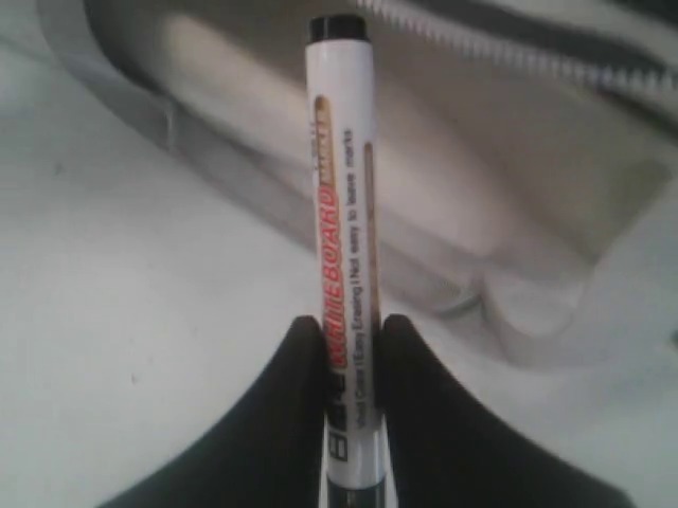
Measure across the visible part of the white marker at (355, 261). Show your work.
Actual span ≈ 1.1 cm
Endpoints: (320, 263), (376, 260)
Span in pixels = √((376 − 320)² + (263 − 260)²) = 56 px
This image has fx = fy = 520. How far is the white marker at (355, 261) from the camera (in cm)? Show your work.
Distance = focal length × actual span / span in pixels = 520 × 1.1 / 56 = 10.2 cm
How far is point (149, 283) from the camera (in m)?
0.23
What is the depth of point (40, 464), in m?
0.21
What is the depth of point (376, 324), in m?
0.11
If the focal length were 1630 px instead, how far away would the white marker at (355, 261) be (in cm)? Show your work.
Distance = focal length × actual span / span in pixels = 1630 × 1.1 / 56 = 32.0 cm
